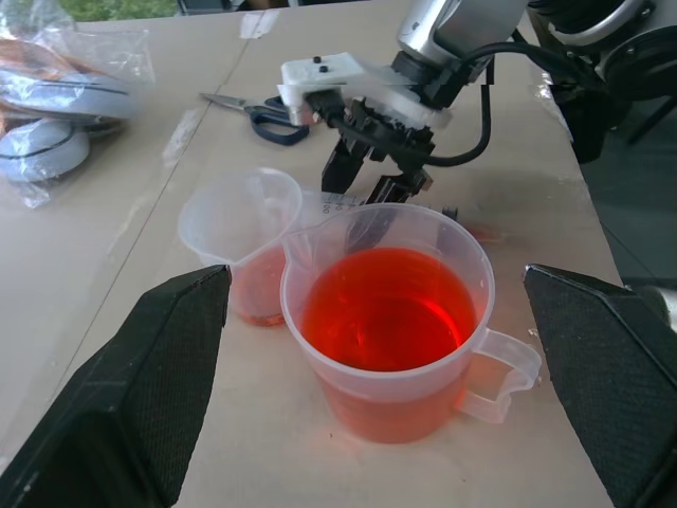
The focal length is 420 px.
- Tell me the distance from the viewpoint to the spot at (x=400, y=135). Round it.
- I'd say 25 centimetres.
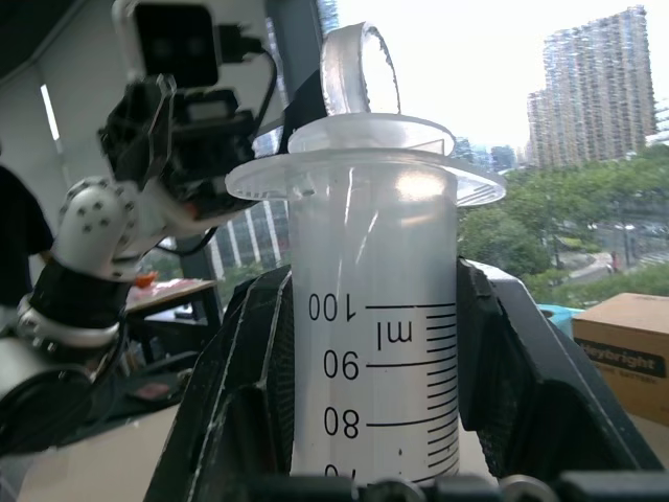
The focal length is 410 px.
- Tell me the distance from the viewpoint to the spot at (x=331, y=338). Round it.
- I'd say 8 centimetres.
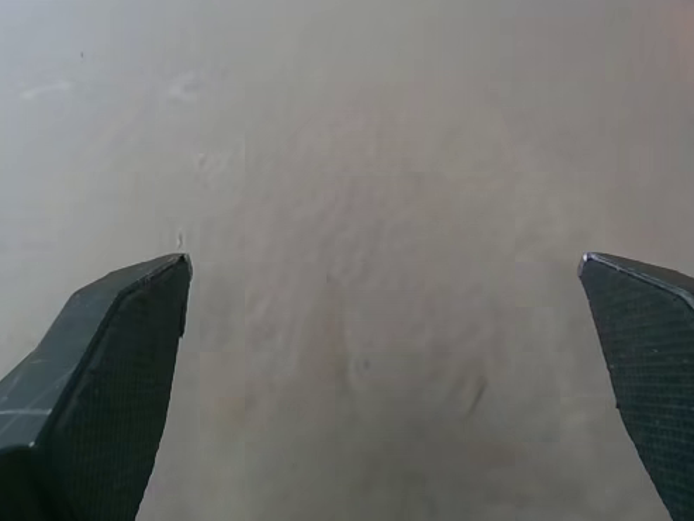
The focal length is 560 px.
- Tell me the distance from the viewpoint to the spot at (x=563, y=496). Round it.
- I'd say 9 centimetres.
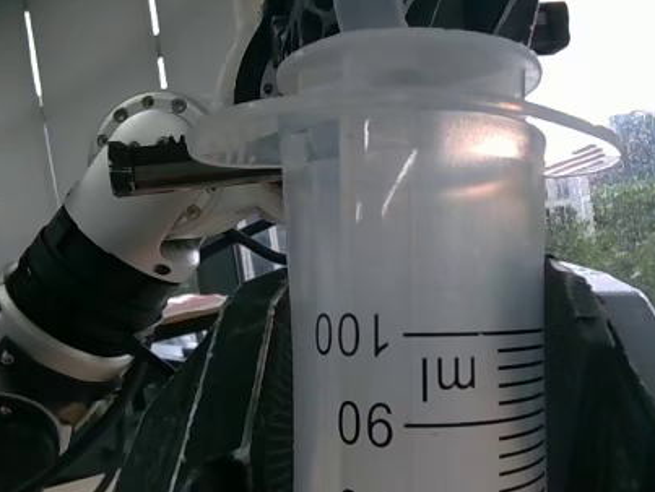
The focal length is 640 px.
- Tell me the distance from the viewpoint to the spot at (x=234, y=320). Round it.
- I'd say 8 centimetres.
